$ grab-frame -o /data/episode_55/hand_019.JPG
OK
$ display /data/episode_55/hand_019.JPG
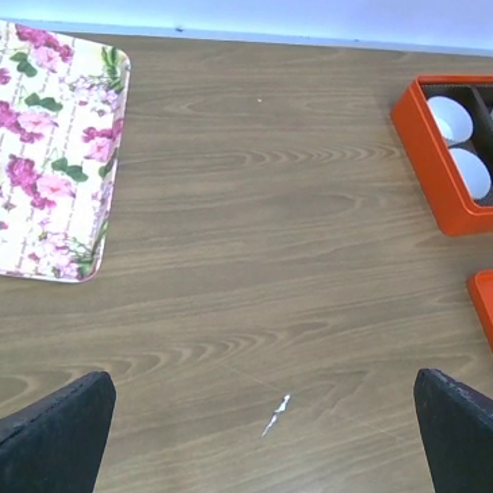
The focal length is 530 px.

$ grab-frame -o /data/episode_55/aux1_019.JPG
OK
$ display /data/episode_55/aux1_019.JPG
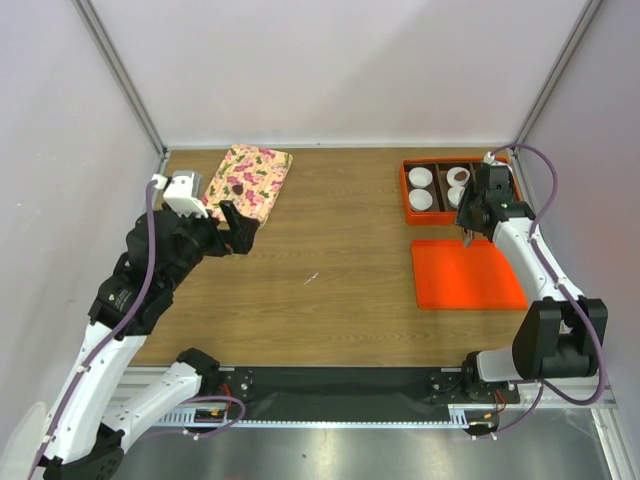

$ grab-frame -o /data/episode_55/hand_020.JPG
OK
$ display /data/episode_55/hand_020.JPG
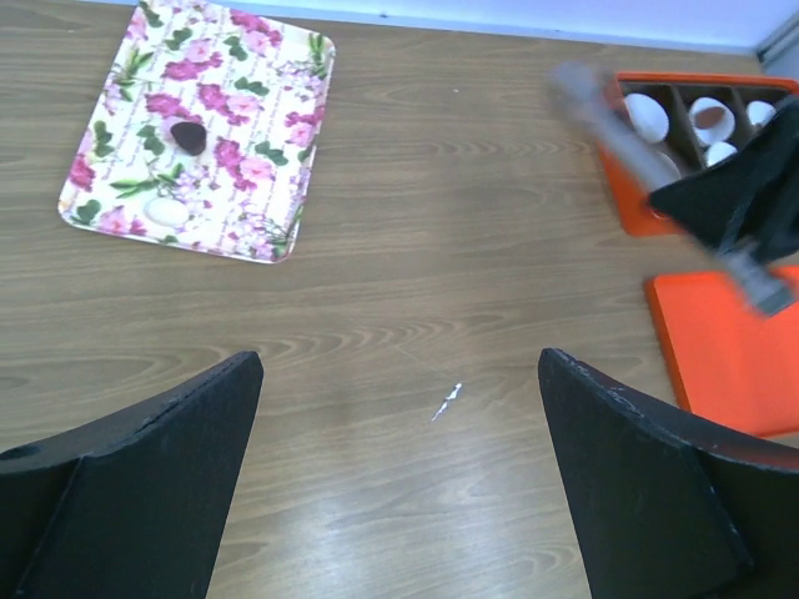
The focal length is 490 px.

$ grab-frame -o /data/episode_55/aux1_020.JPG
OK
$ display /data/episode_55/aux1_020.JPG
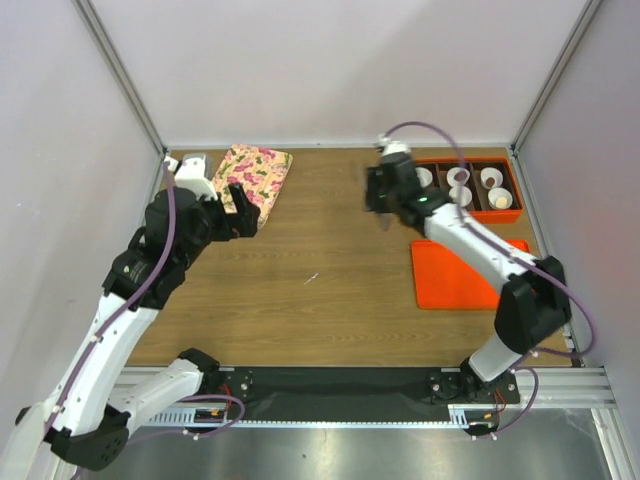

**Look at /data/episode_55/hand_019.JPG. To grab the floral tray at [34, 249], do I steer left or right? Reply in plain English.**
Looks like left.

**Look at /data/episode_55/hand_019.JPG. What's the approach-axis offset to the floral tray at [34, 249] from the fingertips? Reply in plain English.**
Roughly 10.7in.

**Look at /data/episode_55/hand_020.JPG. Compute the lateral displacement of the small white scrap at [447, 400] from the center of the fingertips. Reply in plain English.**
1.8in right or so.

